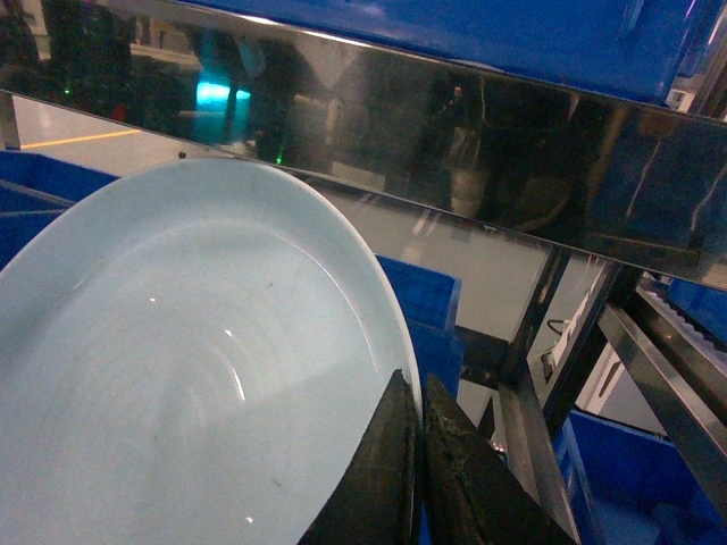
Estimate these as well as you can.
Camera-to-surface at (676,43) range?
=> roughly 14.0 centimetres
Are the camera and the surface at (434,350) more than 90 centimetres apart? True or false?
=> false
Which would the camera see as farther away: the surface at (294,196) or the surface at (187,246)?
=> the surface at (187,246)
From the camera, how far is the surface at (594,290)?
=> roughly 83.5 centimetres
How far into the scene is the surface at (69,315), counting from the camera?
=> roughly 16.3 centimetres
